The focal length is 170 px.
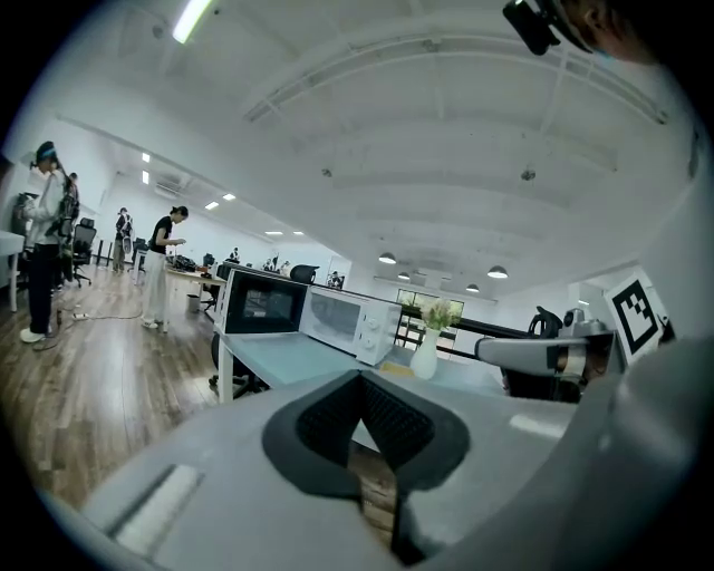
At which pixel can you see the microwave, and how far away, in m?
[355, 319], 0.686 m

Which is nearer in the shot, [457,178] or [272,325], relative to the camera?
[272,325]

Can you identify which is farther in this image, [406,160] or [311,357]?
[406,160]

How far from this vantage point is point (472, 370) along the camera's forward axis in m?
0.765

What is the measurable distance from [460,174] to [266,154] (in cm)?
327.3

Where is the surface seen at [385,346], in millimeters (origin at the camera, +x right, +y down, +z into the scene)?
(111, 258, 693)

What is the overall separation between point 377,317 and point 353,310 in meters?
0.126

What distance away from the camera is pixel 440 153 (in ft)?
6.958

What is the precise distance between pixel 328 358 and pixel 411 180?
10.883 ft

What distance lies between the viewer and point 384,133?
6.741 ft

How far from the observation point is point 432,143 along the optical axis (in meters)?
2.003

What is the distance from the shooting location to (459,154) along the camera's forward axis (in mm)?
2013

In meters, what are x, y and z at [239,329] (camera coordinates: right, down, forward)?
(-0.446, 0.162, 0.541)

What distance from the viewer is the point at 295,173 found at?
2.664 m

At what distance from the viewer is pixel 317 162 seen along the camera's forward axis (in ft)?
8.507

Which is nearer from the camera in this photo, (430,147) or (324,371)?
(324,371)

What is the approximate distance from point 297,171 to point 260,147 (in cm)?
78.1

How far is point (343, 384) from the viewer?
8.9cm
